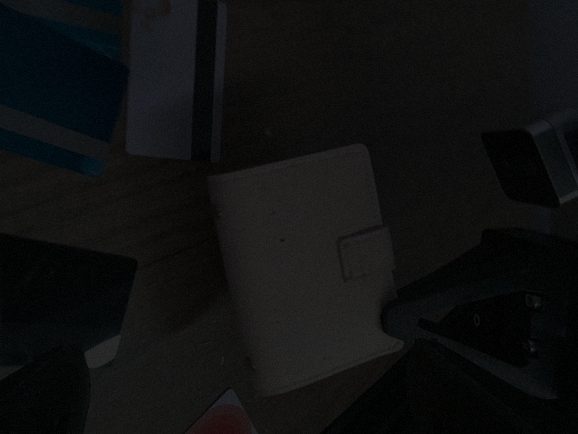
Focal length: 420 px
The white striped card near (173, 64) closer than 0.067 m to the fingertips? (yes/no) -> No.
